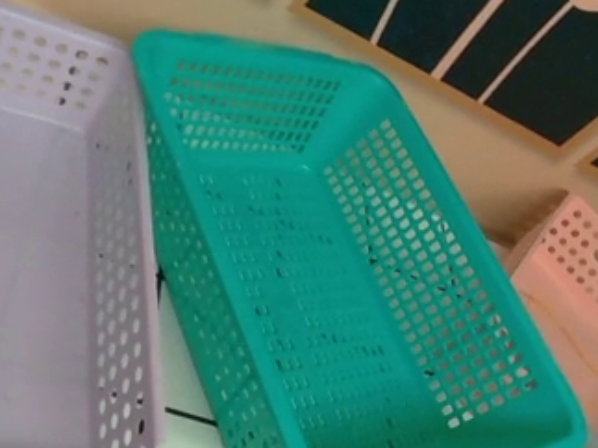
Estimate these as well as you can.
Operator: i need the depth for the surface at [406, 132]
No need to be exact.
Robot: Roughly 63cm.
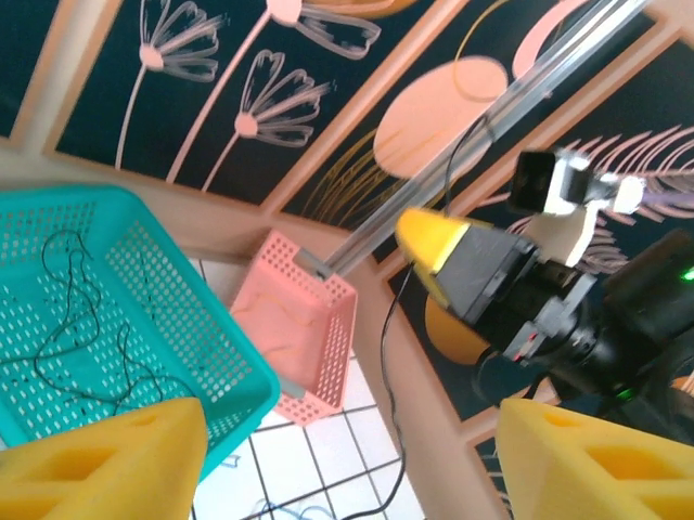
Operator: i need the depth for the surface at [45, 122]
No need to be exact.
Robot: Roughly 48cm.
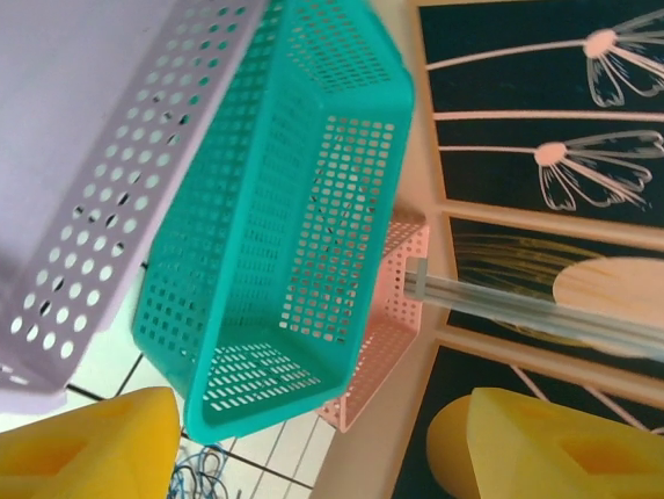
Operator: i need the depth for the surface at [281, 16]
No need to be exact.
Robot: Roughly 29cm.
